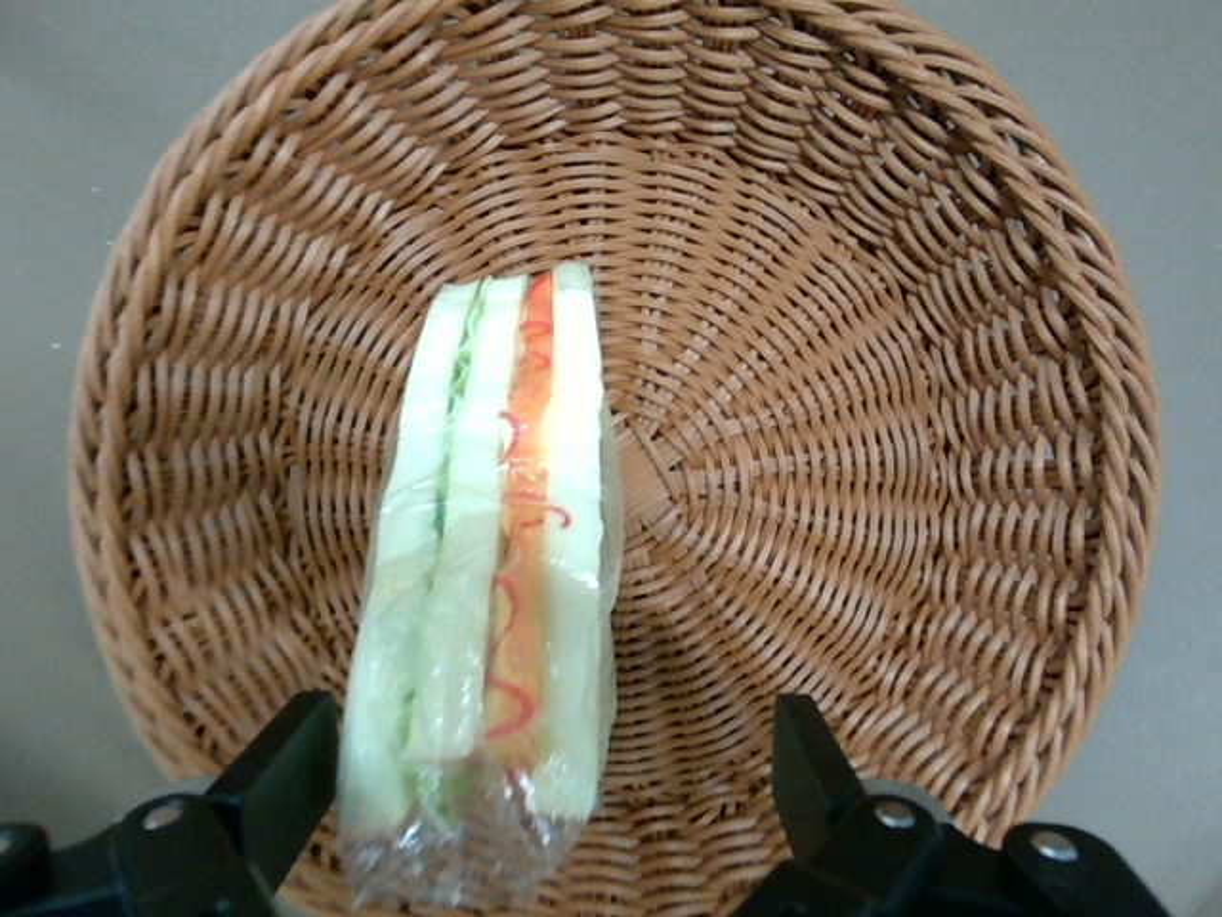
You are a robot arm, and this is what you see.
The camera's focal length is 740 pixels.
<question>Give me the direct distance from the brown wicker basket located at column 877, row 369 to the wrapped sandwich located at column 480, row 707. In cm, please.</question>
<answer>16.4 centimeters</answer>
